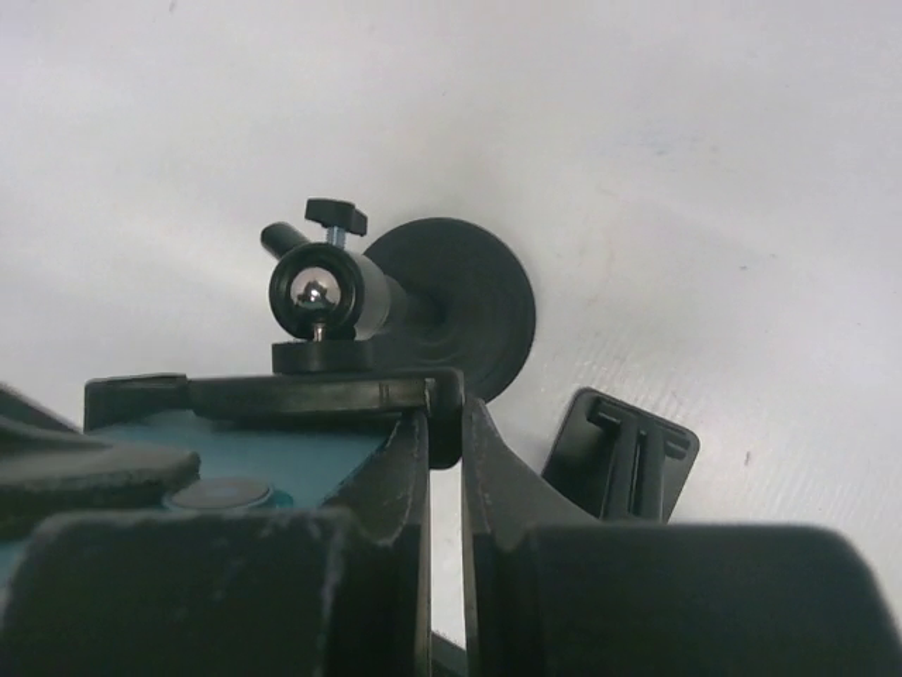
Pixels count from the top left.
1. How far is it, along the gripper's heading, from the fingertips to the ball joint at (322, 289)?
I'd say 2.0 cm.
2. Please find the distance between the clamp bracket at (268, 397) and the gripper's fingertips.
About 4.7 cm straight-line.
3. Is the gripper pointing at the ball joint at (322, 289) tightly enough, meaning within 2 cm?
No
